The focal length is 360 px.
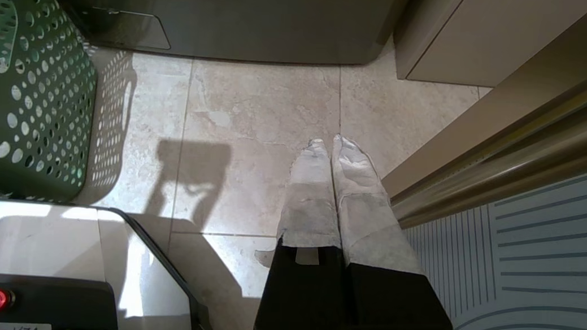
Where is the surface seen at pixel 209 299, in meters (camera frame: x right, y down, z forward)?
(-0.162, 0.258, 0.697)

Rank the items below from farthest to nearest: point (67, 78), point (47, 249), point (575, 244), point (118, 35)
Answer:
point (118, 35) > point (67, 78) > point (47, 249) > point (575, 244)

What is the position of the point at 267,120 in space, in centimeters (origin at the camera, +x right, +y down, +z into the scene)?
(-5.7, -10.0, 80.1)

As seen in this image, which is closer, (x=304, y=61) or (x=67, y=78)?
(x=67, y=78)

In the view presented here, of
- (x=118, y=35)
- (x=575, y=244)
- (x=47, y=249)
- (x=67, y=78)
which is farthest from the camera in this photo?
(x=118, y=35)

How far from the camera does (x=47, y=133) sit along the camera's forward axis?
574 mm

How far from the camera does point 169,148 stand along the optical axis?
768mm

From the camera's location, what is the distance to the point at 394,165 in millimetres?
795

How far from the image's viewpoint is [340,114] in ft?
2.678

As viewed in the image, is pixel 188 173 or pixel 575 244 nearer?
pixel 575 244

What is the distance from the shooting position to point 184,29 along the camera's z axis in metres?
0.718

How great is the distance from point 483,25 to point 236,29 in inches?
18.09

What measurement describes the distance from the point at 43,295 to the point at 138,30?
1.687ft

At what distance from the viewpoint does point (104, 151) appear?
75.5cm

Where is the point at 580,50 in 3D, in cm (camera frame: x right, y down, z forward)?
(15.6, -6.2, 19.1)

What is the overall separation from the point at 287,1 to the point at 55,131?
17.71 inches

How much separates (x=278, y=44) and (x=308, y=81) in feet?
0.383

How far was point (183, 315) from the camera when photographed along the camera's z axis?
1.498 ft

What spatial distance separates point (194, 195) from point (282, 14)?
39.4 centimetres

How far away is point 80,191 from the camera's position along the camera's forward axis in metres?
0.729

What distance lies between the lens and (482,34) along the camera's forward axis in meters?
0.664

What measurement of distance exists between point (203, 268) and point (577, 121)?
0.679 meters

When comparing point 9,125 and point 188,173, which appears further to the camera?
point 188,173
